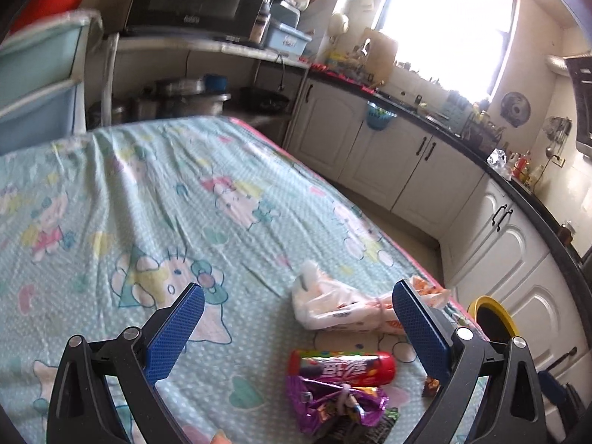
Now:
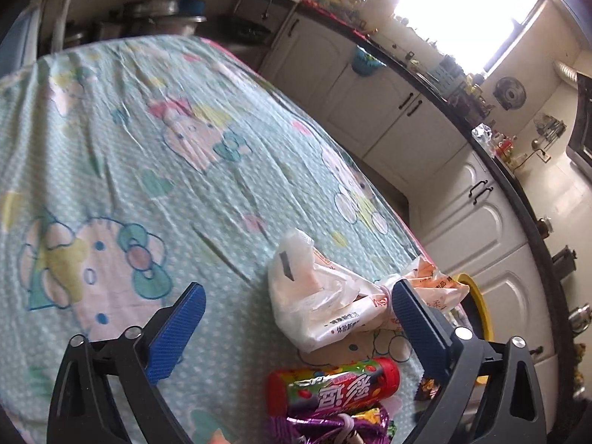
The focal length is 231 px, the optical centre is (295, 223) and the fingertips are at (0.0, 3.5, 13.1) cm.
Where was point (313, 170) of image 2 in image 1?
[326, 223]
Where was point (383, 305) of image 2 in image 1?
[376, 307]
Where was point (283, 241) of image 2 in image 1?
[300, 268]
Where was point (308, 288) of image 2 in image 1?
[316, 294]
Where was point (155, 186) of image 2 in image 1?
[214, 238]
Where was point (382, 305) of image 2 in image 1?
[375, 308]
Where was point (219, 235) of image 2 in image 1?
[259, 268]
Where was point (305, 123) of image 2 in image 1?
[321, 186]
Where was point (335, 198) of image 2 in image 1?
[344, 242]
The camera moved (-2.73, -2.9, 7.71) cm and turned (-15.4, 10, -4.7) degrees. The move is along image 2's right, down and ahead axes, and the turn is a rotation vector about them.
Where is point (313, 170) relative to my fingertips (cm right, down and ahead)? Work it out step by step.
Match in image 1: (326, 223)
Lens distortion: small
With the camera's turn undone = (326, 223) rotated by (15.4, -10, 4.7) degrees = (288, 161)
Parallax in x = 288 - 313 = -25 px
Pixels from centre = 288 - 295 = -7 px
Depth = (focal length · move right - pixels from centre · move ahead) / parallax = (231 · (-2.73) - (-7) · 7.71) / (-25) = (-630.63 - (-53.97)) / (-25) = -576.66 / (-25) = 23.1 cm
Right of the camera = (x - centre x) · depth / focal length = (313 - 295) · 23.1 / 231 = 1.8 cm
Down from the camera = (y - centre y) · depth / focal length = (170 - 223) · 23.1 / 231 = -5.3 cm
From the fingertips = (right, down, depth) - fingertips = (1.8, -5.3, 23.1) - (0.0, 3.5, 13.1) = (1.8, -8.8, 10.0) cm
Between the fingers? no
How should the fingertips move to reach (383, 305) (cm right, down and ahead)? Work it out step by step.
Match in image 1: (376, 307)
Lens distortion: large, but it has little effect on this depth
With the camera's turn undone = (376, 307) rotated by (15.4, -10, 4.7) degrees = (325, 244)
Parallax in y = 244 - 305 = -61 px
Pixels from centre = 244 - 223 = 21 px
Depth = (focal length · move down - pixels from centre · move ahead) / parallax = (231 · (-2.9) - 21 · 7.71) / (-61) = (-669.9 - 161.91) / (-61) = -831.81 / (-61) = 13.6 cm
Right of the camera ≈ 5.7 cm
Down from the camera ≈ 5.3 cm
From the fingertips = (right, down, depth) - fingertips = (5.7, 5.3, 13.6) - (0.0, 3.5, 13.1) = (5.7, 1.8, 0.5) cm
Between the fingers? no
